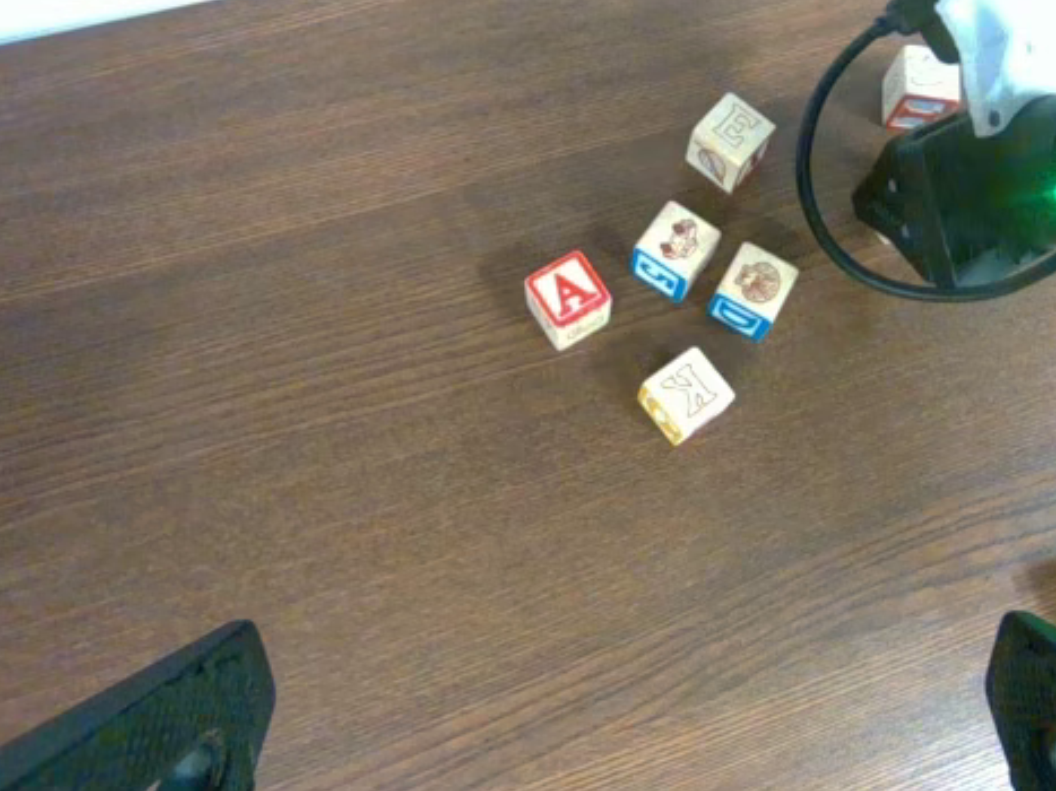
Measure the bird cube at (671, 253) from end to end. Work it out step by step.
Actual span ≈ 4.2 cm
Edge pixels: (650, 286), (698, 214)
Span in pixels = √((698 - 650)² + (286 - 214)²) = 87 px
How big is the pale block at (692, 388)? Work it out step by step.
Actual span ≈ 3.5 cm
Edge pixels: (654, 418), (715, 371)
Span in pixels = √((715 - 654)² + (418 - 371)²) = 77 px
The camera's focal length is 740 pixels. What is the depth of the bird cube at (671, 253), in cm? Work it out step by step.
Distance = focal length · actual span / span in pixels = 740 · 4.2 / 87 = 35.7 cm
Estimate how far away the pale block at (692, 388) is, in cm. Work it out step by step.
Distance = focal length · actual span / span in pixels = 740 · 3.5 / 77 = 33.6 cm
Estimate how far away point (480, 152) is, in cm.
39.0
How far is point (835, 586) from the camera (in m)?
0.343
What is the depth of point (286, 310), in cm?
35.8
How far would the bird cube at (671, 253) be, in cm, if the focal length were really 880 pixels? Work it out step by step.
Distance = focal length · actual span / span in pixels = 880 · 4.2 / 87 = 42.5 cm
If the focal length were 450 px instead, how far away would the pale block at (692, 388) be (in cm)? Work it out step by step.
Distance = focal length · actual span / span in pixels = 450 · 3.5 / 77 = 20.5 cm
